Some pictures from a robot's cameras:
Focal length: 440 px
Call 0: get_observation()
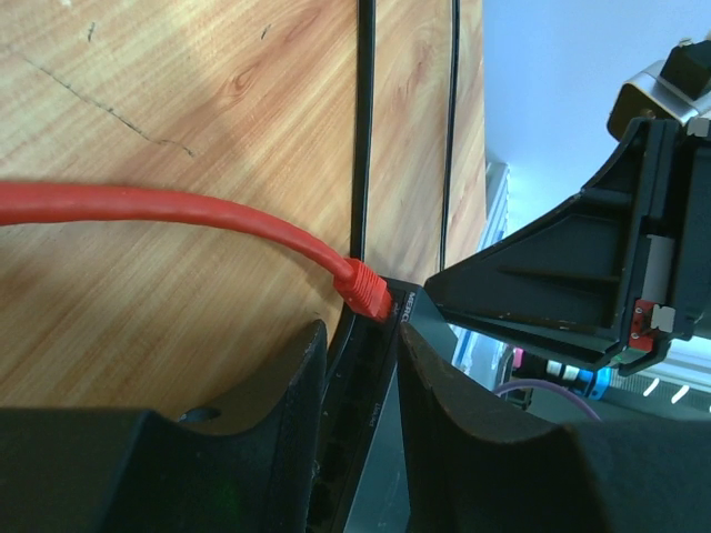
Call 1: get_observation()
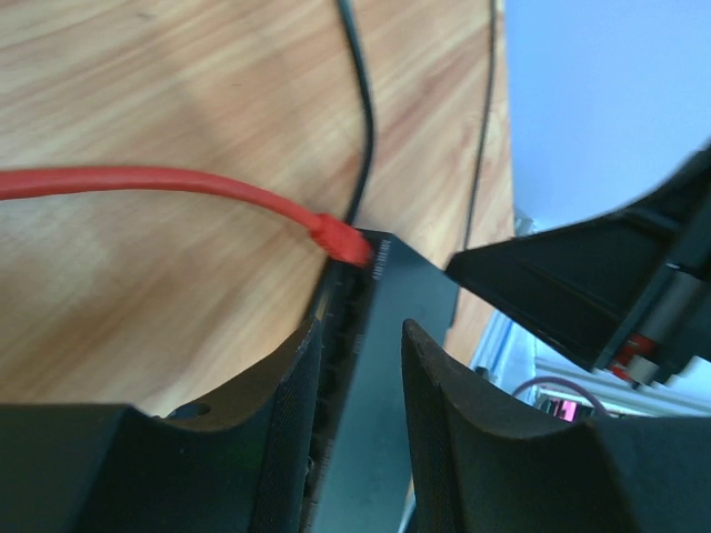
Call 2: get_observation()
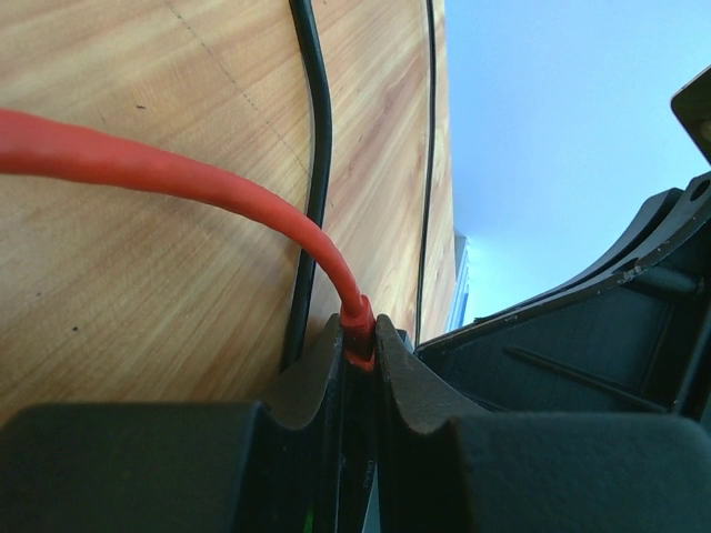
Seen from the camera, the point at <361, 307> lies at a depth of 13.1 centimetres.
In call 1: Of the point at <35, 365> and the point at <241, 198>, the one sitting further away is the point at <241, 198>.
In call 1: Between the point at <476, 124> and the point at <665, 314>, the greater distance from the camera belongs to the point at <476, 124>.
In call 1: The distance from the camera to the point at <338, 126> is 18.6 centimetres.
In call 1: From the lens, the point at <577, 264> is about 18.2 centimetres away.
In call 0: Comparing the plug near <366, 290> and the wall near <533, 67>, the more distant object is the wall.
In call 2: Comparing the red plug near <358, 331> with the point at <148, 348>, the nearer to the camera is the point at <148, 348>.
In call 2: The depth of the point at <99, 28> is 6.4 centimetres.
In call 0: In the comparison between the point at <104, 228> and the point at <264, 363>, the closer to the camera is the point at <104, 228>.
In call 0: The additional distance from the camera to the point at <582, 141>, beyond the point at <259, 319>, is 24.9 centimetres.
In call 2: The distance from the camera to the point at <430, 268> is 32.3 centimetres.
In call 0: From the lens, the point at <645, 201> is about 16.8 centimetres away.
